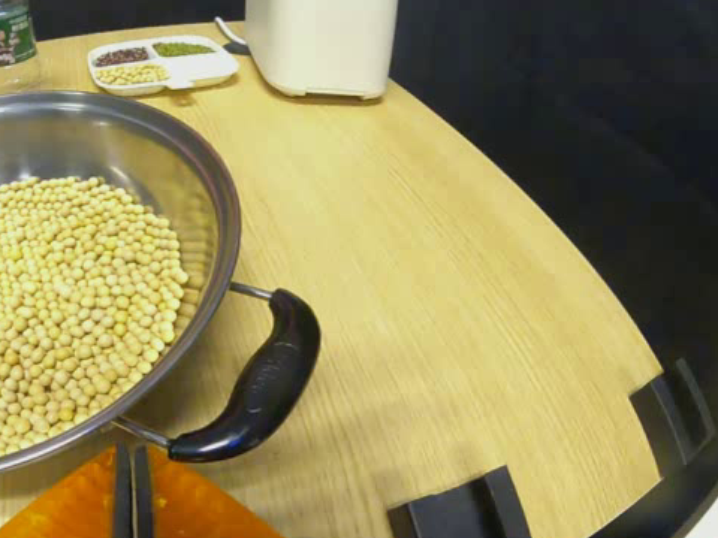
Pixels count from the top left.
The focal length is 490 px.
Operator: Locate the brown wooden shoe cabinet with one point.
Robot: not found
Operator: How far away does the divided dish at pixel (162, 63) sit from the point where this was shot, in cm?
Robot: 43 cm
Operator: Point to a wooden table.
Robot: (439, 298)
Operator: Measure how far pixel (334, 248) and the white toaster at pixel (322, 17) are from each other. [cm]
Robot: 25 cm
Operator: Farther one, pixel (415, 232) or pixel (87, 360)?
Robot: pixel (415, 232)
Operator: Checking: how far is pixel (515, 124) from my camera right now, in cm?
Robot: 80 cm
